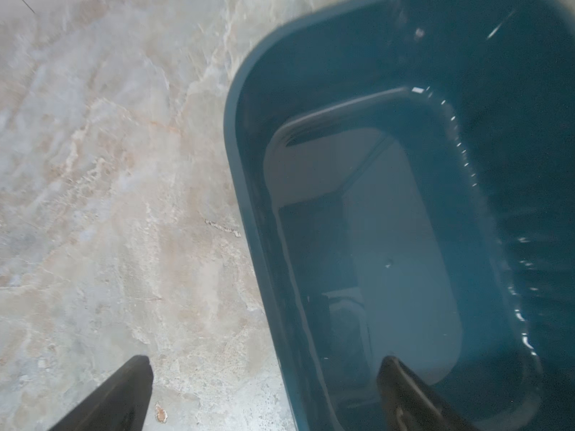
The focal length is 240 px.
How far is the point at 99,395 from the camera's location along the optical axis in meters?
0.064

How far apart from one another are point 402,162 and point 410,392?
0.479 ft

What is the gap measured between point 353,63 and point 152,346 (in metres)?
0.220

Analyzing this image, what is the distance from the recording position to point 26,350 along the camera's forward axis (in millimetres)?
155

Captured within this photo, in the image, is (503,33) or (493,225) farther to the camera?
(493,225)

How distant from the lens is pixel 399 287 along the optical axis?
174 millimetres

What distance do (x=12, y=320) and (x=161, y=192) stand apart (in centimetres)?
14.2

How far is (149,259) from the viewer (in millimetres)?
167

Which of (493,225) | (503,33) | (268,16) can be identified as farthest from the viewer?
(268,16)

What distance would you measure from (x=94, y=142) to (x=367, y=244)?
220mm

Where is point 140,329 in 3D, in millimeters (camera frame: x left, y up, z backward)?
(106, -76, -160)

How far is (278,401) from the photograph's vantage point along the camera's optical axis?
6.27 inches

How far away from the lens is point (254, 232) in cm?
11.1

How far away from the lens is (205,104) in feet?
0.608

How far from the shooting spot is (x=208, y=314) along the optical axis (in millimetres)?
164

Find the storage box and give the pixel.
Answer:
(245,179)

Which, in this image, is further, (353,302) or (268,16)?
(268,16)

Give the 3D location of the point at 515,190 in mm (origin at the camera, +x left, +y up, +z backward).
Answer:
(-138, 14, -164)
